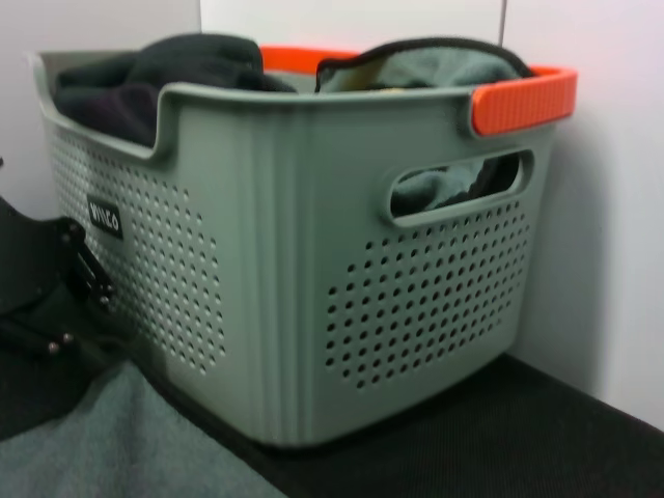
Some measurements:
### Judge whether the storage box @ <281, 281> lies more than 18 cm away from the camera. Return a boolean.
True

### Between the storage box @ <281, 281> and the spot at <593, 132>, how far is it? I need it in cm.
Roughly 26 cm

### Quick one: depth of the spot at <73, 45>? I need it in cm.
Roughly 66 cm

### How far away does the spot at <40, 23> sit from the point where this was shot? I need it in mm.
Roughly 631 mm

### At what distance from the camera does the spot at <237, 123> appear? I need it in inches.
Roughly 11 in

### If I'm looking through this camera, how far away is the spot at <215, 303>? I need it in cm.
Roughly 34 cm

